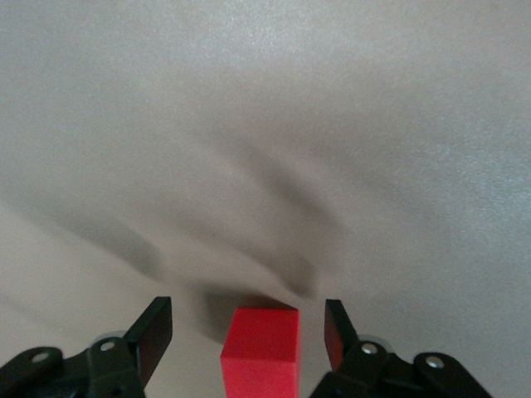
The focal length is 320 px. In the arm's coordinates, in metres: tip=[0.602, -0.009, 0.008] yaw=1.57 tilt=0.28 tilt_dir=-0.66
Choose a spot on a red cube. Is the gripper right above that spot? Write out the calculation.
Red cube: at (261, 352)
Going straight down, the gripper lands at: (247, 324)
Offset right in the picture ≈ 0.013 m
Offset up in the picture ≈ 0.007 m, after correcting for the viewing angle (in raw pixels, the point is below the landing spot)
Picture right, in the arm's axes = (cos(yaw), sin(yaw)) = (cos(1.57), sin(1.57)) = (0.001, 1.000)
Picture up, in the arm's axes = (-sin(yaw), cos(yaw)) = (-1.000, 0.001)
Move = offset right × picture right + offset up × picture up = 0.013 × (0.001, 1.000) + 0.007 × (-1.000, 0.001) = (-0.007, 0.013) m
New position = tip + move = (0.602, -0.009) + (-0.007, 0.013) = (0.595, 0.004) m
Distance to move = √((-0.007)² + 0.013²) = 0.015 m
Lined up (within 0.02 m)? 0.015 < 0.02, so yes
